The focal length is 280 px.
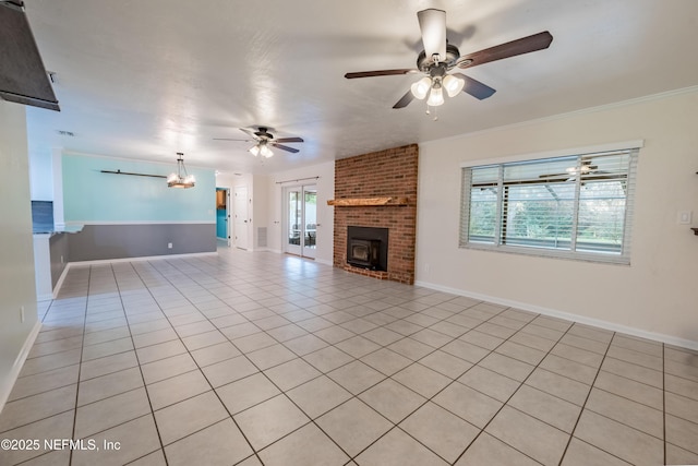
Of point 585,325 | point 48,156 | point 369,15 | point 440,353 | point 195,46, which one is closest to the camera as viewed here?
point 369,15

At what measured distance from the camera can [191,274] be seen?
219 inches

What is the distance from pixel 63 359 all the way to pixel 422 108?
163 inches

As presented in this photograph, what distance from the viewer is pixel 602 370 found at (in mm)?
2367

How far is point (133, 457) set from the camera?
1.44 m

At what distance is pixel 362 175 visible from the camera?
19.5 ft

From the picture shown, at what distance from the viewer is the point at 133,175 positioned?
6.71m

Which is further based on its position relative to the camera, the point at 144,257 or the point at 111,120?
the point at 144,257

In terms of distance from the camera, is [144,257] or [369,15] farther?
[144,257]

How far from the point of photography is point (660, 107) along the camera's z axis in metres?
2.85

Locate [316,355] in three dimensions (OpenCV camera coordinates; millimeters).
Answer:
(-284, 1079, 2506)

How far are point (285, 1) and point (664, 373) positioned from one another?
393 centimetres

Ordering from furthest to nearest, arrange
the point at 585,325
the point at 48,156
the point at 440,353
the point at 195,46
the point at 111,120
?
the point at 48,156, the point at 111,120, the point at 585,325, the point at 440,353, the point at 195,46

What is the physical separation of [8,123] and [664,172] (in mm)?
5825

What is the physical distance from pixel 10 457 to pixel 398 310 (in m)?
3.28

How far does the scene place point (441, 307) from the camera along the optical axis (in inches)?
152

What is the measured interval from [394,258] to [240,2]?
4346mm

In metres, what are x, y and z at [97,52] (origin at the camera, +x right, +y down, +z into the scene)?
(-1.97, -1.41, 2.23)

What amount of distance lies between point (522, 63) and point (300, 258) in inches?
256

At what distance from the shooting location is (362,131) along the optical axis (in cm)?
418

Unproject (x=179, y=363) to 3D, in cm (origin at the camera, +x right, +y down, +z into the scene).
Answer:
(-139, 107, 233)

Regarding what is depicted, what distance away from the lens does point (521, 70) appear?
2.36m
